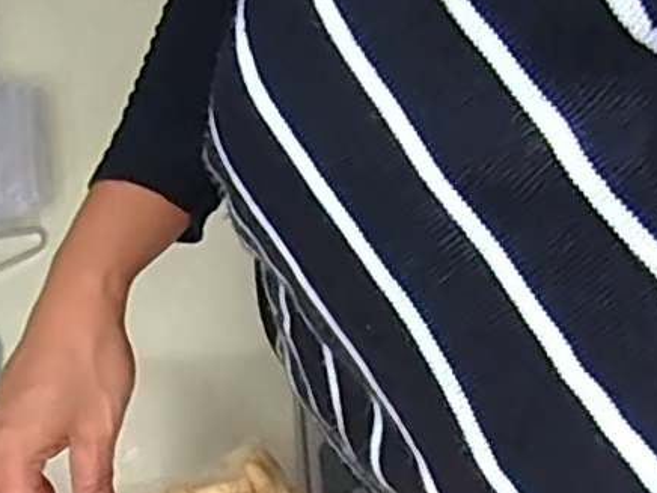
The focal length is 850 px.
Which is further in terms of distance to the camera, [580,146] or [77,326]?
[77,326]

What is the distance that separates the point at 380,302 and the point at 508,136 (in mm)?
68

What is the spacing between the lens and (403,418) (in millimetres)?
282

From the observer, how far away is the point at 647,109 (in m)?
0.210

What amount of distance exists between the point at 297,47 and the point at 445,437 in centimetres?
13.2

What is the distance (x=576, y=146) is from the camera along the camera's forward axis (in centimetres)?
22.4

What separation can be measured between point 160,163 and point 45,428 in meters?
0.150

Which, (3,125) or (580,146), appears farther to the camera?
(3,125)

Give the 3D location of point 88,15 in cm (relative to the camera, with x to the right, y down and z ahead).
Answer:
(-20.0, -19.0, 72.4)

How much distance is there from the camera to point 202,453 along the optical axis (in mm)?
608

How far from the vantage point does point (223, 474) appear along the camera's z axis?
19.26 inches

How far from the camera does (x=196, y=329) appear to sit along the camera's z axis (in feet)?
2.068

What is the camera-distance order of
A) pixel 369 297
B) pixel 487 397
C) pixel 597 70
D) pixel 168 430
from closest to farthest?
pixel 597 70, pixel 487 397, pixel 369 297, pixel 168 430

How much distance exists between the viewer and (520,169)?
0.234m

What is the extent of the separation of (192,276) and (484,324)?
0.411 m

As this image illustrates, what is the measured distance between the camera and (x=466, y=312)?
0.827ft

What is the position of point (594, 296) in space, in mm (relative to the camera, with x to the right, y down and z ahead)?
(70, 13, 224)

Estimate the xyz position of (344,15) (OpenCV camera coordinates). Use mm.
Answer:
(5, -69, 264)

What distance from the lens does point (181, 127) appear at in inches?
17.95

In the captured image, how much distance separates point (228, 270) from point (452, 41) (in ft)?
1.376

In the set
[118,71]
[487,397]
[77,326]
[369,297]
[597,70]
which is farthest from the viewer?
[118,71]

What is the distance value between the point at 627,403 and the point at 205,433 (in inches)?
17.19
